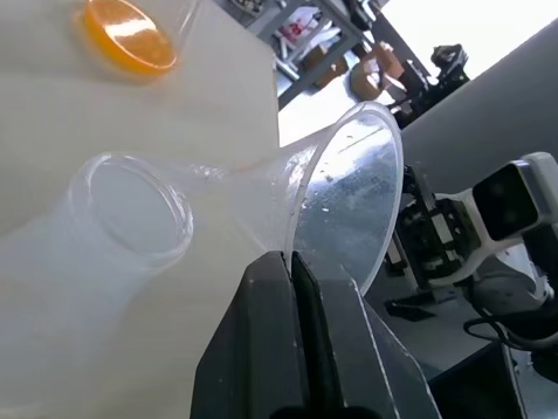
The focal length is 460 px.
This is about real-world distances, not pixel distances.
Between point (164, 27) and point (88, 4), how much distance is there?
7.9 centimetres

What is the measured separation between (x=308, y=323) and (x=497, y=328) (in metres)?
0.366

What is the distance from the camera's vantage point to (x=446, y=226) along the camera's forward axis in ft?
0.996

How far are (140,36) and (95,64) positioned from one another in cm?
6.4

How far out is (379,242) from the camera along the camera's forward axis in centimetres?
15.7

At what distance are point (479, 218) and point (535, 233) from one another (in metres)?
0.032

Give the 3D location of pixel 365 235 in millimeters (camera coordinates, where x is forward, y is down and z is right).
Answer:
(155, 9, 28)

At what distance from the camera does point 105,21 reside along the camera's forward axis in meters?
0.381

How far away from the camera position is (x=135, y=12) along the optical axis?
1.386ft

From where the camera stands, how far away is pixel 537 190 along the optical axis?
0.271 metres

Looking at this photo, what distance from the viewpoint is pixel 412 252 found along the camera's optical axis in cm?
31.0

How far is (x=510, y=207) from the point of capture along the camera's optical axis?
28.2 centimetres

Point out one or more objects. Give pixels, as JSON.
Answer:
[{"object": "funnel", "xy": [328, 190]}]

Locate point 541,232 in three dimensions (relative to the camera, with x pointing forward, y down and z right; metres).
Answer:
(0.281, 0.014, 0.155)

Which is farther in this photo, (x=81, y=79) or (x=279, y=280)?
(x=81, y=79)

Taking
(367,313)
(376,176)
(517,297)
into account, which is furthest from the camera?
(517,297)

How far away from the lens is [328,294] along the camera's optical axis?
0.072 meters

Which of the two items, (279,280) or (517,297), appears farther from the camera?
(517,297)
